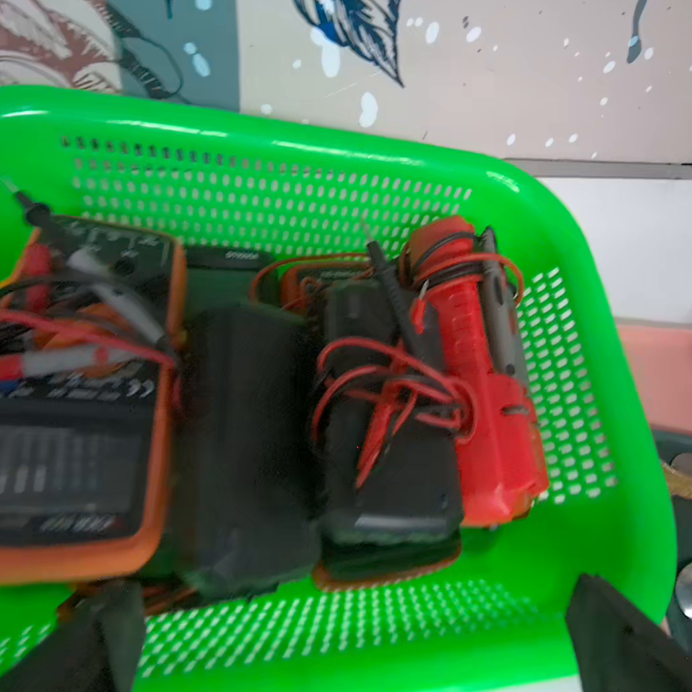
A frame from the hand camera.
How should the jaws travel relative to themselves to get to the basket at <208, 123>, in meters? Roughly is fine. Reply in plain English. Estimate: 0.08 metres to the left, 0.08 metres up and 0.21 metres forward.
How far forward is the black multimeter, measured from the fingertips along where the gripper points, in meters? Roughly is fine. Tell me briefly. 0.09 metres in the pointing direction.
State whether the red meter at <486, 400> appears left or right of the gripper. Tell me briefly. The red meter at <486, 400>? right.
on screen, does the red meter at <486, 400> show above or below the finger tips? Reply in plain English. The red meter at <486, 400> appears above the finger tips in the camera image.
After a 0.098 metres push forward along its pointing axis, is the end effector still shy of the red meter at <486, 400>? yep
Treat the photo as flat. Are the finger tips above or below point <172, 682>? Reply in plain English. In the photo, the finger tips are above point <172, 682>.
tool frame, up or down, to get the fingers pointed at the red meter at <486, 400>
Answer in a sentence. In the gripper frame, pointing straight at the red meter at <486, 400> requires the gripper to move down.
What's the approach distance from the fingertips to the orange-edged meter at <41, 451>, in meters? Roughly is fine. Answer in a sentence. I'd say 0.08 metres.
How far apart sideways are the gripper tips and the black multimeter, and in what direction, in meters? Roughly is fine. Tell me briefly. 0.05 metres to the left or so.
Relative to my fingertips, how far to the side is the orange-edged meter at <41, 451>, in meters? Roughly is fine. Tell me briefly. 0.12 metres to the left.
